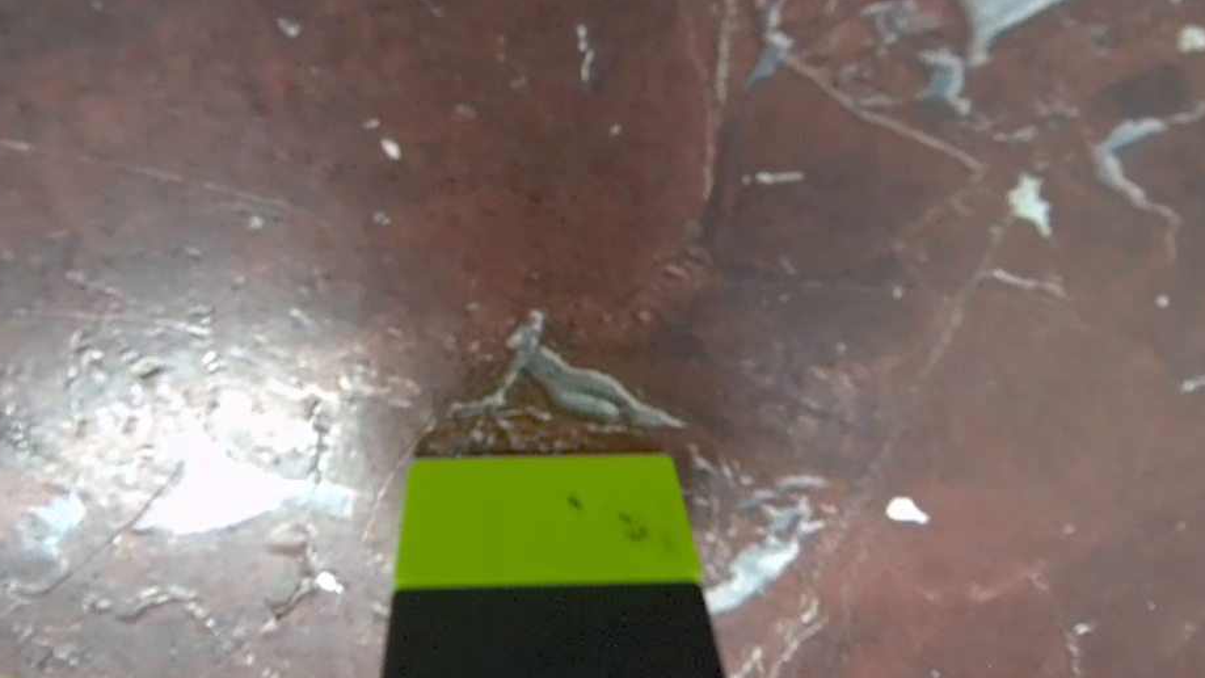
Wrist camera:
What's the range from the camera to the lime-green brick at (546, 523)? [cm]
9.7 cm
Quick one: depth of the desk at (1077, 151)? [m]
0.098 m
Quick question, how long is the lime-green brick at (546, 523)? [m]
0.032 m
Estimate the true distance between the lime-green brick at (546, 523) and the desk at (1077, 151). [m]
0.070 m
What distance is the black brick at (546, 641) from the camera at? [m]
0.084 m
